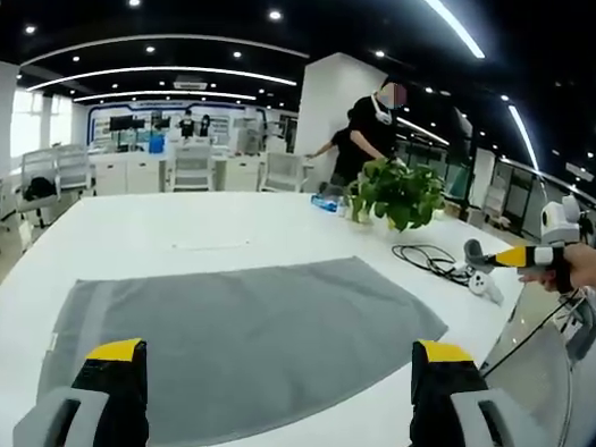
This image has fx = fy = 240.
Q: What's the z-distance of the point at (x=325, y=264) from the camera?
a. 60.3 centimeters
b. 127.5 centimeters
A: a
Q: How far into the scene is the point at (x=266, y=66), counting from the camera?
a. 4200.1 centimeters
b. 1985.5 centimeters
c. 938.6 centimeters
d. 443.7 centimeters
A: d
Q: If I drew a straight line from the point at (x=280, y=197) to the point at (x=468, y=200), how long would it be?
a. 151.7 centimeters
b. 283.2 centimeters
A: a
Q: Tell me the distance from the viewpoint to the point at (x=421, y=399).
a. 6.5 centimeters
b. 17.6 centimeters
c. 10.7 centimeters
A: a
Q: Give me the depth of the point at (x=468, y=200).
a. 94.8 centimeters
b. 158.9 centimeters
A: b
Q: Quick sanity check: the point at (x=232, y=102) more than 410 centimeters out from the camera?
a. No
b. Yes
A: b
